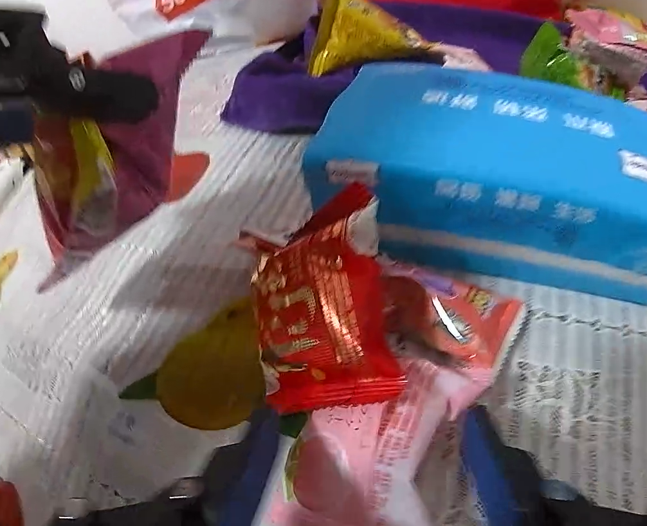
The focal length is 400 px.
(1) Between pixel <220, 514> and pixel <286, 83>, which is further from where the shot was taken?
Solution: pixel <286, 83>
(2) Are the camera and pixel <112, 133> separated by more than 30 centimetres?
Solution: no
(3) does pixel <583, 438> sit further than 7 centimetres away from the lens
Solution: yes
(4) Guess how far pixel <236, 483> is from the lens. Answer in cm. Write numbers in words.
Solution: seven centimetres
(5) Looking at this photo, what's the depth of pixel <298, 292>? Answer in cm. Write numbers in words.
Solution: eleven centimetres
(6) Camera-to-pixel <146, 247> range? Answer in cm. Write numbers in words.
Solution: twenty-one centimetres
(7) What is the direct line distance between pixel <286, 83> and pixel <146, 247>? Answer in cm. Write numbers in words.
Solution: thirteen centimetres
